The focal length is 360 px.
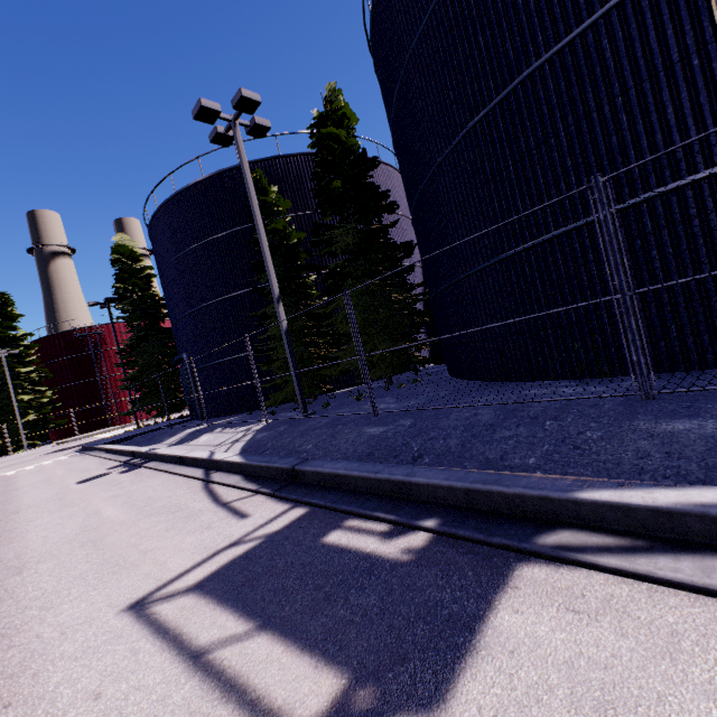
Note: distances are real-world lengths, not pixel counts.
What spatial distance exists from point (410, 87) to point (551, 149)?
5.38 meters

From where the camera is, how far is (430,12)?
28.2 feet

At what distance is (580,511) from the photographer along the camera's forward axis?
2613 mm

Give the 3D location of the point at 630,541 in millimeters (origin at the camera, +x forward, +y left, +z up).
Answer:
(2320, -1758, -1186)

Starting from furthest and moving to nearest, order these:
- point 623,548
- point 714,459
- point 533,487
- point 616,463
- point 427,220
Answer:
point 427,220 → point 616,463 → point 714,459 → point 533,487 → point 623,548

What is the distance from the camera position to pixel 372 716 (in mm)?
1677

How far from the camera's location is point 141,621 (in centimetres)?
286

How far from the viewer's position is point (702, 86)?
5.25 meters

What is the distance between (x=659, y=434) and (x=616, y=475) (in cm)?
81

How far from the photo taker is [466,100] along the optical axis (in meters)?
8.20

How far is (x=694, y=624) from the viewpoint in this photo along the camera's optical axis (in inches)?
68.7

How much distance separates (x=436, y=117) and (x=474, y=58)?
1580 mm

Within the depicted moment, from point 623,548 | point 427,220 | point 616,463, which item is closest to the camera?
point 623,548

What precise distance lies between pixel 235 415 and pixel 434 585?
17643mm

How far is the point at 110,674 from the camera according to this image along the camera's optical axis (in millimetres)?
2352

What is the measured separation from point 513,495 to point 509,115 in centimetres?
780

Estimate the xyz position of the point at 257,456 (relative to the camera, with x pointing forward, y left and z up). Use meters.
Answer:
(6.55, 1.85, -1.79)

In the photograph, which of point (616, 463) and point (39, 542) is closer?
point (616, 463)

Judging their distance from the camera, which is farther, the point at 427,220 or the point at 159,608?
the point at 427,220

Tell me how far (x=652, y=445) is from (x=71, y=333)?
52609 mm

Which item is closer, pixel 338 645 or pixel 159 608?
pixel 338 645

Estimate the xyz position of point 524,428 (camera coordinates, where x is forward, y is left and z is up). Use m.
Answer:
(5.33, -2.47, -1.04)

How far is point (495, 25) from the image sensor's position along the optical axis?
7238 millimetres
